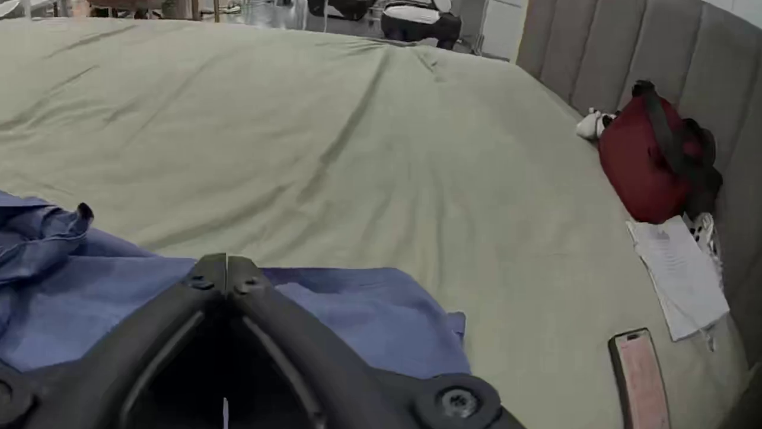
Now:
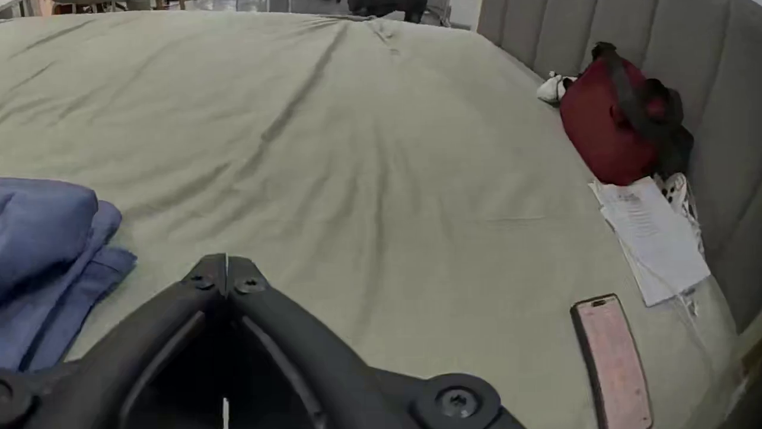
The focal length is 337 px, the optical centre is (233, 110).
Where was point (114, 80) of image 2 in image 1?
[162, 89]
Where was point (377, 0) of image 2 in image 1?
[412, 26]
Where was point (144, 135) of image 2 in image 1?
[197, 148]
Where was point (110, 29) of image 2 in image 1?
[152, 36]
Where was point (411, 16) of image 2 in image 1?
[444, 44]
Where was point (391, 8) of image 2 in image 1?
[425, 34]
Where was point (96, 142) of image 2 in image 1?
[147, 152]
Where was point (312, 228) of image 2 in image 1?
[376, 255]
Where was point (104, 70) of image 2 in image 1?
[150, 77]
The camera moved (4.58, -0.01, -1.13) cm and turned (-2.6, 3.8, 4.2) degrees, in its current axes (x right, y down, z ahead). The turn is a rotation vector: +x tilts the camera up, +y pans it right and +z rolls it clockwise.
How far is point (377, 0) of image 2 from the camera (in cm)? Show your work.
Match in image 1: (412, 26)
Lens distortion: too large to triangulate
Depth ~ 256.2 cm
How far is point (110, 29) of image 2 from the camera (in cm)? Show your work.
Match in image 1: (152, 36)
Lens distortion: too large to triangulate
Depth ~ 85.7 cm
